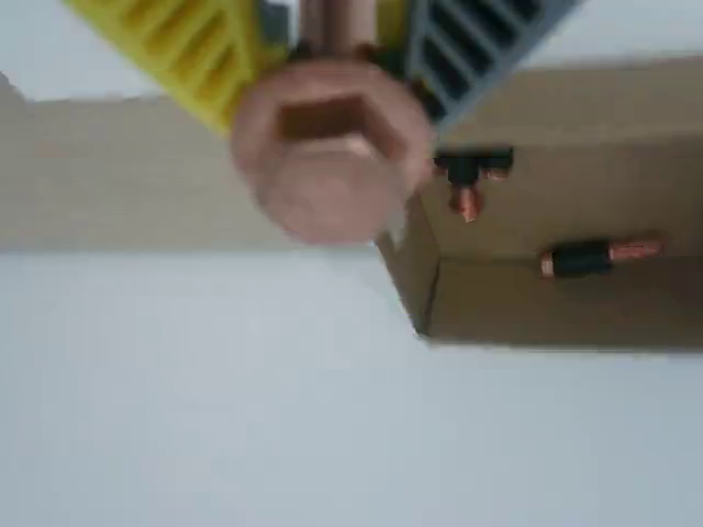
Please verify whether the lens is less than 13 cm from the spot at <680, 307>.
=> no
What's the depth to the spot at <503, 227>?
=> approximately 37.0 cm
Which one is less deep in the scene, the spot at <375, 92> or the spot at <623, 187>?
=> the spot at <375, 92>
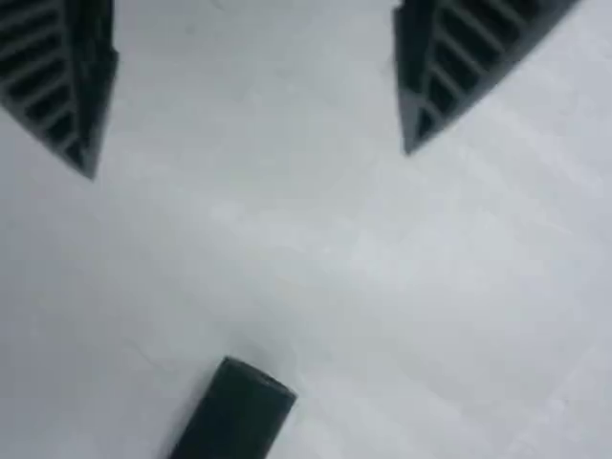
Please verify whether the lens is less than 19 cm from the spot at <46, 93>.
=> yes
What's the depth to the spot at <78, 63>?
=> approximately 7.6 cm
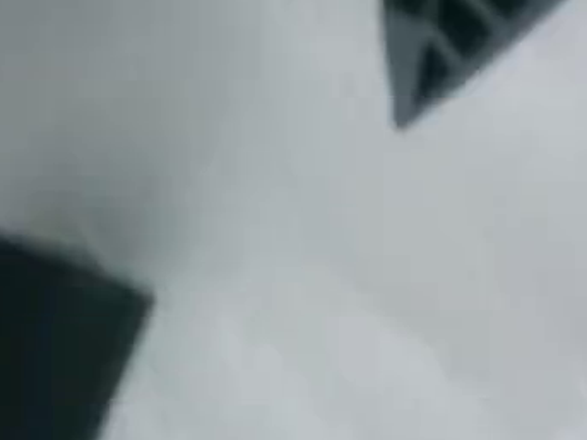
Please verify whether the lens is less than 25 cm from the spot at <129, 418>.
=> yes
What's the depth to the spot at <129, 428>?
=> approximately 16.5 cm
